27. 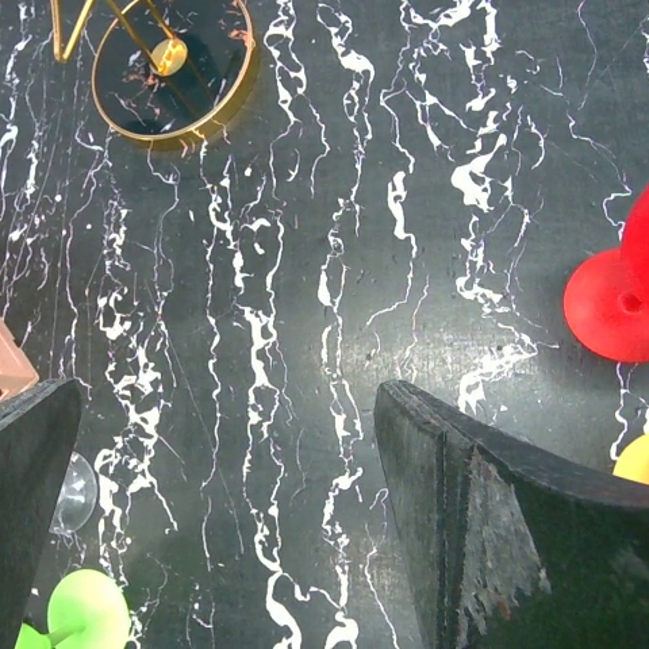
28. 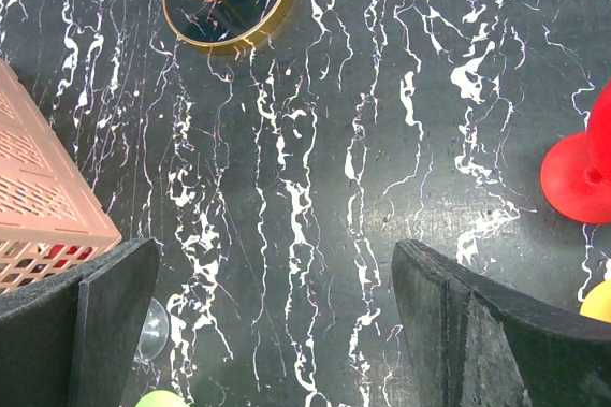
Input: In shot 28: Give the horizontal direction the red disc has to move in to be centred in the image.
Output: left
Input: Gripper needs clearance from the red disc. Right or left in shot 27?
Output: left
